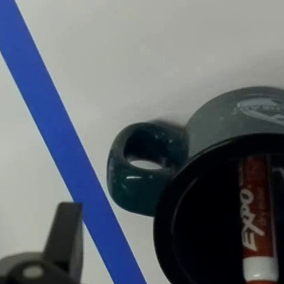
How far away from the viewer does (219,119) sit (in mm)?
269

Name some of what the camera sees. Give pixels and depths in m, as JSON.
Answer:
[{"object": "marker", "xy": [260, 225], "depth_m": 0.262}]

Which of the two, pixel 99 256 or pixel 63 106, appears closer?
pixel 63 106

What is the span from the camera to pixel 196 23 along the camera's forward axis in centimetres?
29.9

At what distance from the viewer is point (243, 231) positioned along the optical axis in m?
0.266

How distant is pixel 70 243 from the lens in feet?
0.420

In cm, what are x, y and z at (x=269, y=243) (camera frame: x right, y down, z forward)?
(6.3, 5.1, 25.8)

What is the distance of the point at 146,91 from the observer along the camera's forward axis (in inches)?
12.53

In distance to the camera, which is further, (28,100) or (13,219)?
(13,219)

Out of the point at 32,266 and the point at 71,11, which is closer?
the point at 32,266

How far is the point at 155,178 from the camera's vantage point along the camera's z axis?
10.08 inches

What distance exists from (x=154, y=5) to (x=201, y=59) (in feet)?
0.136

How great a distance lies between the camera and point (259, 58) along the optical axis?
30.2 centimetres

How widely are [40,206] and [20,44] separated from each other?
115 millimetres

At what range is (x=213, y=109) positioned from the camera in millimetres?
292

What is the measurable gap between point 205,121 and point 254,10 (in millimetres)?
69

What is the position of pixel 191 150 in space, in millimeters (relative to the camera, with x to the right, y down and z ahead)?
(24, 4, 249)

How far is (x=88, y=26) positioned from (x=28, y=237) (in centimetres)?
16.1
